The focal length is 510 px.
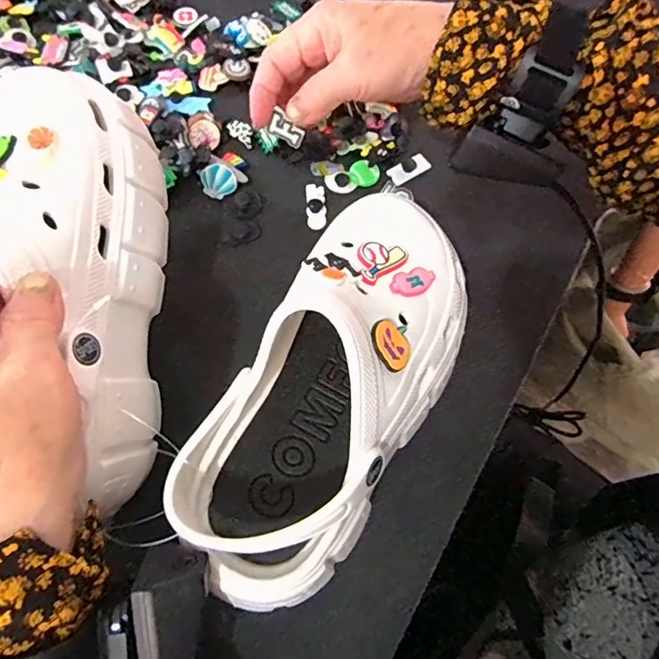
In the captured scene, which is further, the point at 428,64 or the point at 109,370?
the point at 428,64

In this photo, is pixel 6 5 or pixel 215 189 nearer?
pixel 215 189

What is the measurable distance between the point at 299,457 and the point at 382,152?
0.251 metres

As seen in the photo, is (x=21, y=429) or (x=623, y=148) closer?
(x=21, y=429)

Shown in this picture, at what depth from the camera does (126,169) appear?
0.284m

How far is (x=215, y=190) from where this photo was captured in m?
0.390

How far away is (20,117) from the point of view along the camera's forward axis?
0.845 ft

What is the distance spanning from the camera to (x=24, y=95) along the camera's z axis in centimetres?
26.6

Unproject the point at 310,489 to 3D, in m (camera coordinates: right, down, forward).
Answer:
(-0.010, 0.082, 0.259)

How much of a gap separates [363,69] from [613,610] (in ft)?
1.051

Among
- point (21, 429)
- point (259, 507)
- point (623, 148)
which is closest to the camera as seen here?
point (21, 429)

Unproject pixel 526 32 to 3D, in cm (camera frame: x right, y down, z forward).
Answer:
(10.8, -16.2, 27.6)

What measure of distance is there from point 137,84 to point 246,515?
0.376 meters

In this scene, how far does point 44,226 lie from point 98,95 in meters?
0.095

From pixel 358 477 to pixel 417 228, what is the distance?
14.8 centimetres

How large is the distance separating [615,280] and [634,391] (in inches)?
7.99

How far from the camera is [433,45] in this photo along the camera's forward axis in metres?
0.289

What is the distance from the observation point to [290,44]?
0.309 meters

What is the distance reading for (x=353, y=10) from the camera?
293 mm

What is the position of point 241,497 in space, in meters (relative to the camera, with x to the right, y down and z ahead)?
(-0.045, 0.085, 0.257)

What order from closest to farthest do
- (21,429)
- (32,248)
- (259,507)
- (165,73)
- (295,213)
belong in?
(21,429) < (32,248) < (259,507) < (295,213) < (165,73)

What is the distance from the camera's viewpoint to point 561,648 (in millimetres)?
260

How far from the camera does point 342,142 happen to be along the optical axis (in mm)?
410
